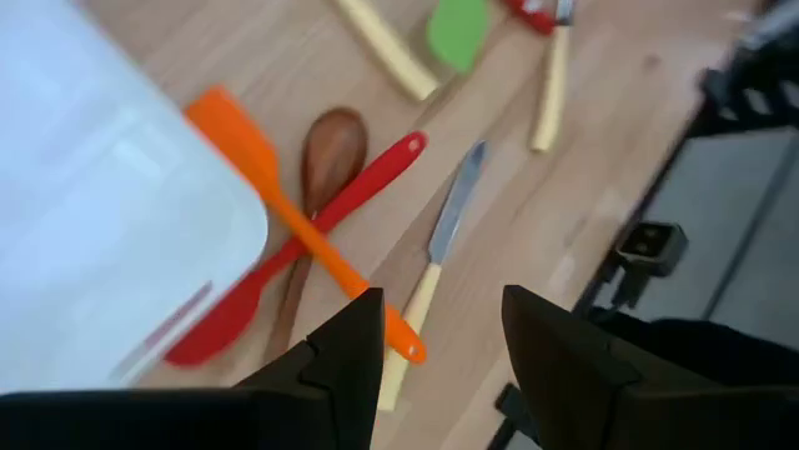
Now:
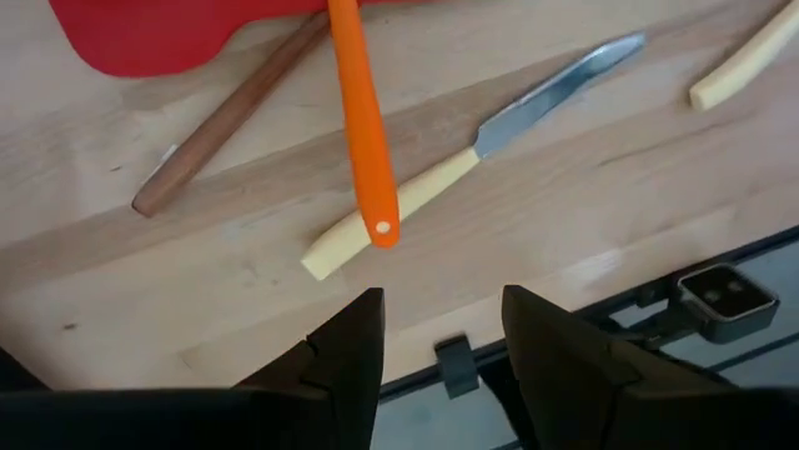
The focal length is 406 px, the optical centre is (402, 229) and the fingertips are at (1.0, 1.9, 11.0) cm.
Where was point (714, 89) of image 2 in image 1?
[544, 137]
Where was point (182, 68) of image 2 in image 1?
[236, 333]
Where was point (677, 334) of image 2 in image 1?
[641, 287]
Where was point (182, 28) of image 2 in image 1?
[229, 313]
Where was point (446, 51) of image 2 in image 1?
[381, 222]
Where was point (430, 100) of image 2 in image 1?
[390, 252]
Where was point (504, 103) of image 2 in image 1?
[432, 225]
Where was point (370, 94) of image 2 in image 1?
[353, 273]
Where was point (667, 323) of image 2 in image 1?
[630, 284]
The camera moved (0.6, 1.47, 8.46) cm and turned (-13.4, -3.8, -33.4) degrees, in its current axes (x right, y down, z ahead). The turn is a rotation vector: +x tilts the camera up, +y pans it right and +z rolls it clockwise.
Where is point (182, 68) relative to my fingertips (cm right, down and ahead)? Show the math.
Same point in image 1: (236, 333)
Lens distortion: small
Without the rotation = (236, 333) rotated by (13.4, 3.8, 33.4) degrees = (264, 143)
Parallax in x = 264 − 182 = 82 px
Pixels from centre = 264 − 402 = -138 px
Depth = (focal length × move right − pixels from centre × move ahead) / parallax = (406 × 0.6 − (-138) × 8.46) / 82 = (243.6 − (-1167.48)) / 82 = 1411.08 / 82 = 17.2 cm
Right of the camera = (x − centre x) × depth / focal length = (182 − 402) × 17.2 / 406 = -9.3 cm
Down from the camera = (y − centre y) × depth / focal length = (68 − 229) × 17.2 / 406 = -6.8 cm
From the fingertips = (right, down, depth) − fingertips = (-9.3, -6.8, 17.2) − (1.0, 1.9, 11.0) = (-10.3, -8.7, 6.2) cm
Between the fingers? no
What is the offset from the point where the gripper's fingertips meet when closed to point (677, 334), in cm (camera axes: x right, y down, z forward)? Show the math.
Same point in image 1: (641, 287)
Lens distortion: small
Without the rotation = (641, 287) rotated by (13.4, 3.8, 33.4) degrees = (620, 326)
Parallax in x = 620 − 677 = -57 px
Pixels from centre = 620 − 402 = 218 px
Depth = (focal length × move right − pixels from centre × move ahead) / parallax = (406 × 0.6 − 218 × 8.46) / (-57) = (243.6 − 1844.28) / (-57) = -1600.68 / (-57) = 28.1 cm
Right of the camera ≈ 19.3 cm
Down from the camera ≈ 7.4 cm
From the fingertips = (right, down, depth) − fingertips = (19.3, 7.4, 28.1) − (1.0, 1.9, 11.0) = (18.3, 5.5, 17.1) cm
Between the fingers? no
